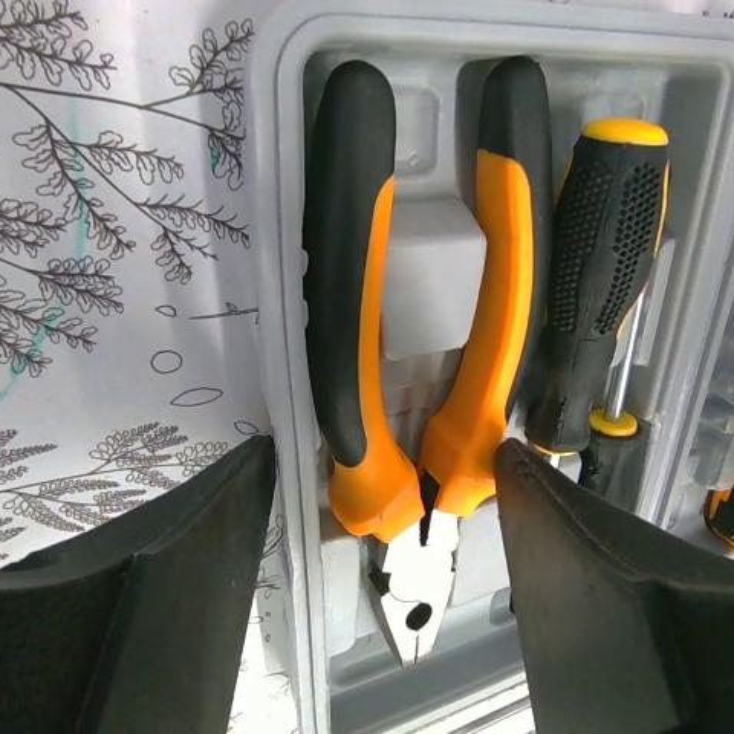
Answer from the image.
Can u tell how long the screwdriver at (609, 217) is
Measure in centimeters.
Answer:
8.3 centimetres
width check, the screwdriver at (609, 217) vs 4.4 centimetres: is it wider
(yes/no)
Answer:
No
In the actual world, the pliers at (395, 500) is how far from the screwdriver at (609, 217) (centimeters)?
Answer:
8.1 centimetres
